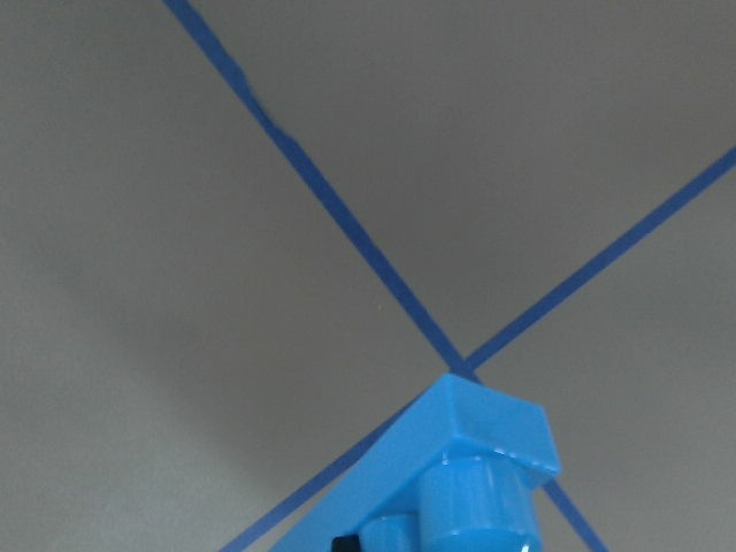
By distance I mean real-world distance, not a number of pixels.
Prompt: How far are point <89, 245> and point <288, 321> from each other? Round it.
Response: 11 cm

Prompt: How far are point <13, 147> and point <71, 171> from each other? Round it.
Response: 3 cm

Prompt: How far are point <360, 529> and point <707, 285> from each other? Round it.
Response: 29 cm

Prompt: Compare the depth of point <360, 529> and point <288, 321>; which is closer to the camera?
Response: point <360, 529>

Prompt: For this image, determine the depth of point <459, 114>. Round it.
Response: 29 cm

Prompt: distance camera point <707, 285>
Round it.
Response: 33 cm

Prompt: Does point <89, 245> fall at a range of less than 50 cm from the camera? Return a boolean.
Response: true

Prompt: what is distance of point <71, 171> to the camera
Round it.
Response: 27 cm

